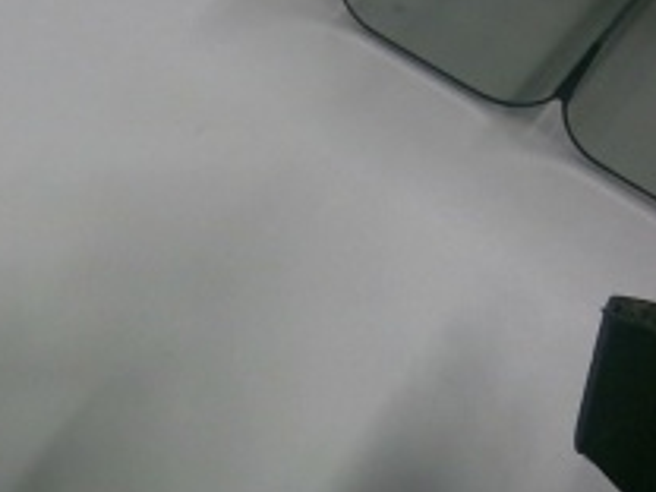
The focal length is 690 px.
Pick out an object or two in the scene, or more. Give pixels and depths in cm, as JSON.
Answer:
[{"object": "box", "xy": [613, 61], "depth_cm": 19.0}]

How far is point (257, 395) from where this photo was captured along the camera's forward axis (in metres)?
0.124

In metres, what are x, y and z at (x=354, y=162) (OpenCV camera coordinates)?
(0.005, -0.018, 0.158)

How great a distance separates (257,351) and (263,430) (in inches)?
0.60

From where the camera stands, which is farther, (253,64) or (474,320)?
(253,64)

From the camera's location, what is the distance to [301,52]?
0.173 m

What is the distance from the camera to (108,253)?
13.3 centimetres

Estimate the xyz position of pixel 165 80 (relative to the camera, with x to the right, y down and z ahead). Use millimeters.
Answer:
(-38, -39, 160)

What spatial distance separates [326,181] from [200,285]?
3.8 centimetres

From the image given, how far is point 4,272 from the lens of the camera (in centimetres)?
12.6

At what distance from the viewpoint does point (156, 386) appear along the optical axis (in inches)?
4.75

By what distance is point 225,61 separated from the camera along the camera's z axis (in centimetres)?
16.7

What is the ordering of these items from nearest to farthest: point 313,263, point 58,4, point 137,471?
point 137,471, point 313,263, point 58,4

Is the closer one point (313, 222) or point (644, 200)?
point (313, 222)

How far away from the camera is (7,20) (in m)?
0.161

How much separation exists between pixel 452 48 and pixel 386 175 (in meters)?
0.045

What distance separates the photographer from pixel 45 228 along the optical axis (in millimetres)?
133

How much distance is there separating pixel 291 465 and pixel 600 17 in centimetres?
14.6
